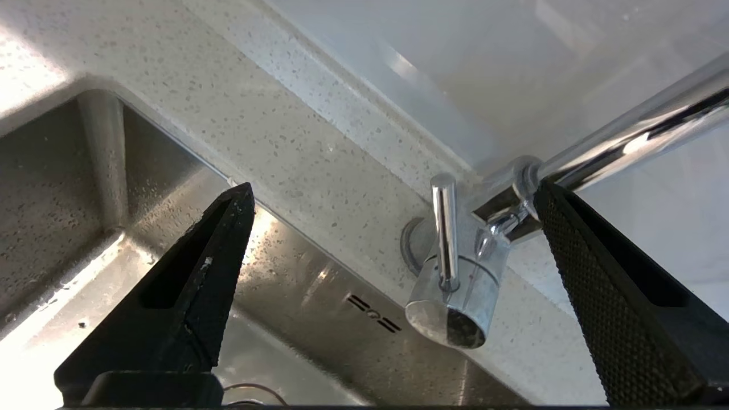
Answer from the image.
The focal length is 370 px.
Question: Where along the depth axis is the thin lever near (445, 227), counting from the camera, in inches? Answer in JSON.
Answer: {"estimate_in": 6.5}

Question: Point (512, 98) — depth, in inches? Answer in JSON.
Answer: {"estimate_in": 9.5}

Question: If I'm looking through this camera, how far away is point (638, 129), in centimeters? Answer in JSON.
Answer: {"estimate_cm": 17.3}

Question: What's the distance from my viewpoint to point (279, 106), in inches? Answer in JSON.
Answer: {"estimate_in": 11.5}

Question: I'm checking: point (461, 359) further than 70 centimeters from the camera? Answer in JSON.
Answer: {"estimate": false}

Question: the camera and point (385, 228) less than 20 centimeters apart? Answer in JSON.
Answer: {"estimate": false}

